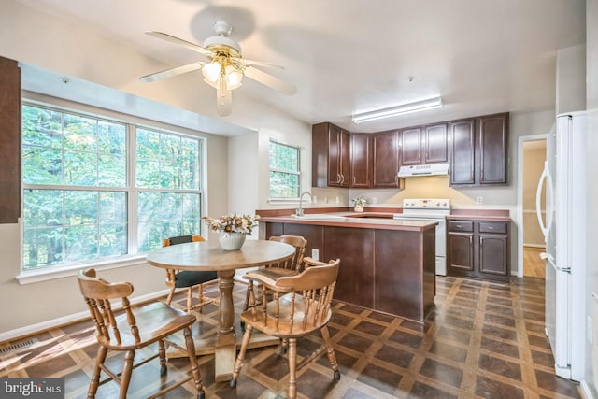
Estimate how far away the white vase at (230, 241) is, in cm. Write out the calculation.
Endpoints: (218, 238), (245, 238)
Real size ≈ 20.9 cm
Size in pixels = 245 - 218 = 27 px
Focal length ≈ 270 px
Distance = focal length * real size / size in pixels = 270 * 20.9 / 27 = 209.0 cm
